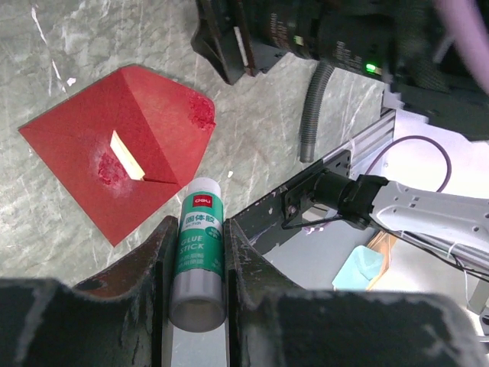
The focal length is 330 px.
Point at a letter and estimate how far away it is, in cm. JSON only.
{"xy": [126, 155], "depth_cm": 36.0}
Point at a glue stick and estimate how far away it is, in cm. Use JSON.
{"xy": [199, 267], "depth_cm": 11.2}
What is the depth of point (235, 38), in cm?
27.6
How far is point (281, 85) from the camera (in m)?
0.48
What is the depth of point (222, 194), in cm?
48.1
